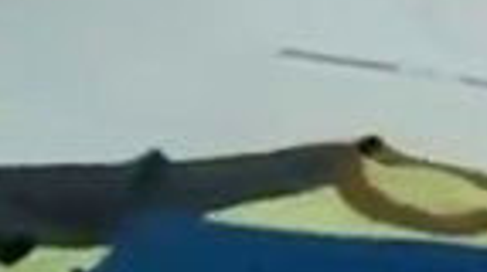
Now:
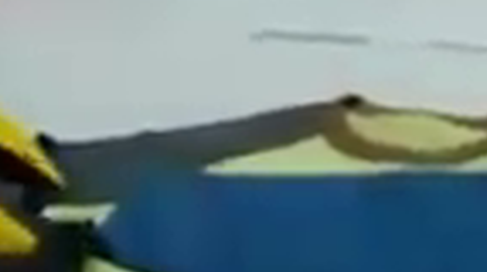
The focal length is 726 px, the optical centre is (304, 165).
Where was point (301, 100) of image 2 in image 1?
[319, 138]
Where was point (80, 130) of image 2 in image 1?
[88, 151]
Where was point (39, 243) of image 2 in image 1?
moved
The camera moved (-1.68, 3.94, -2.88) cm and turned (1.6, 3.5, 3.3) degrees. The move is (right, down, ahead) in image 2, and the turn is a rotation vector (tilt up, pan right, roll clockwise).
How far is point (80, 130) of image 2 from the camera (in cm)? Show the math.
In image 1: (88, 151)
Lens distortion: too large to triangulate
Depth ≈ 52.3 cm
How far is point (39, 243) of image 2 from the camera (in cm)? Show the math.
In image 1: it moved, so can't triangulate
Depth ≈ 32.8 cm
